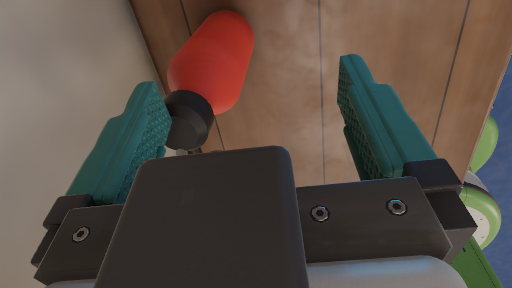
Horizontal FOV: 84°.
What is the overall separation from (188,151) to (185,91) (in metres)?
0.041

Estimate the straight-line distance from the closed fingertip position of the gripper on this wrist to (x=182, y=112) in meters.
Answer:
0.042

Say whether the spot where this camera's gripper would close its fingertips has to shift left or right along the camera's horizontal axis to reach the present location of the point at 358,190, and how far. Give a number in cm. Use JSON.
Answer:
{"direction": "right", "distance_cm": 3.0}

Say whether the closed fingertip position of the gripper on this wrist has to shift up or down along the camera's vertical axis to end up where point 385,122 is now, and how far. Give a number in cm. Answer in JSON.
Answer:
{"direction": "down", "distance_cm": 2.1}

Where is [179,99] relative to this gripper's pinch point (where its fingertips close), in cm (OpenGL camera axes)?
(-4.2, -0.2, -1.7)

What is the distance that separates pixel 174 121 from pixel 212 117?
0.028m

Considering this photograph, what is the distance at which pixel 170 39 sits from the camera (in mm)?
324

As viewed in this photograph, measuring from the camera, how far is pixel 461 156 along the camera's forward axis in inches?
15.13

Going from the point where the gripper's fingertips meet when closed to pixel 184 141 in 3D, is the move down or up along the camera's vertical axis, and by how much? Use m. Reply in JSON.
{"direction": "down", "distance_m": 0.027}

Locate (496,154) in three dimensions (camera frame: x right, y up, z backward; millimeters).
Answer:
(1062, -46, -1267)

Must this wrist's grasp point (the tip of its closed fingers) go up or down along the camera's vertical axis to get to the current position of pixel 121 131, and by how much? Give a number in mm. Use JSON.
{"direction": "down", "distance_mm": 24}

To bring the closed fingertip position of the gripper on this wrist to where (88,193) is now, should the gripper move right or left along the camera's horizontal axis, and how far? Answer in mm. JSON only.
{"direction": "left", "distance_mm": 53}

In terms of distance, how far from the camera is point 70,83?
0.224 meters

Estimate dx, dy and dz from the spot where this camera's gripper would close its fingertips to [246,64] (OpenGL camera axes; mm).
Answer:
(-5, 43, -102)

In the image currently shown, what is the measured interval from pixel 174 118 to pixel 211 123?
1.05 inches

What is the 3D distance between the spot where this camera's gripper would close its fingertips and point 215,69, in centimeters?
6.6

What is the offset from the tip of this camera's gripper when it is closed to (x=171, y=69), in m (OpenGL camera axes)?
(-0.061, 0.029, -0.065)

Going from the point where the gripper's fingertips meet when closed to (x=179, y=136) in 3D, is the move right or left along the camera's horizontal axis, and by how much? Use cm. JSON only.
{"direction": "left", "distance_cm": 4.3}

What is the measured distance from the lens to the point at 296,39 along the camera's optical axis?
31.1cm

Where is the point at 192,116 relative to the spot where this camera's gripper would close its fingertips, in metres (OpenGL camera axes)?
(-0.034, -0.012, -0.014)
